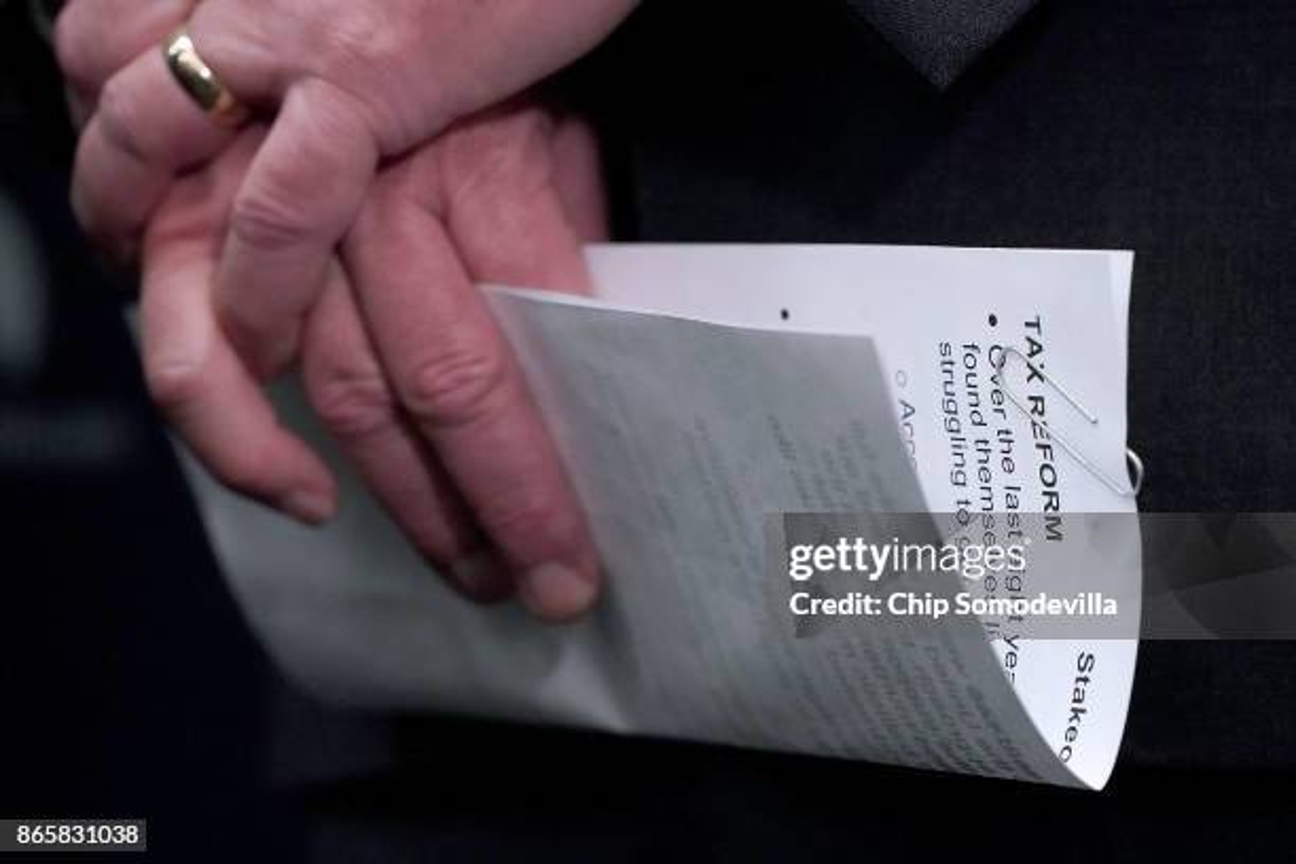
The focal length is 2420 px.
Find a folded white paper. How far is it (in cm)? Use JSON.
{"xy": [708, 488], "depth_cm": 52.4}
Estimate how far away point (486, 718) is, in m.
0.615
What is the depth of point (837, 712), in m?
0.520
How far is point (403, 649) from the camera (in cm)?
61.6
